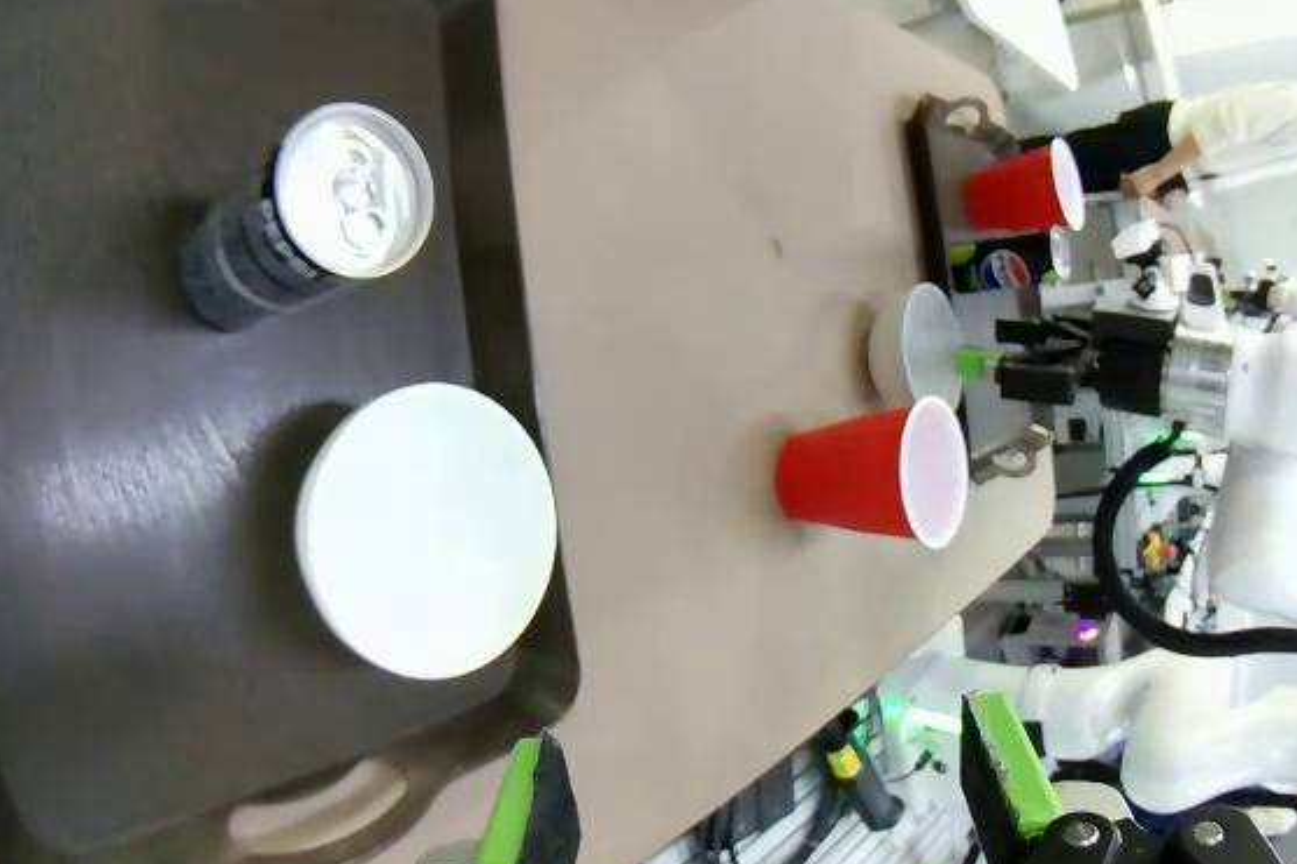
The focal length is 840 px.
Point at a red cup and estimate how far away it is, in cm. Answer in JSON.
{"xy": [890, 471], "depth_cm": 52.5}
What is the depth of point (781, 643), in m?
0.595
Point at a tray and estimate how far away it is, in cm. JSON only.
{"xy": [171, 688], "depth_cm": 27.9}
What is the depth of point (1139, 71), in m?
3.229
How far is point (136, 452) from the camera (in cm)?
27.4
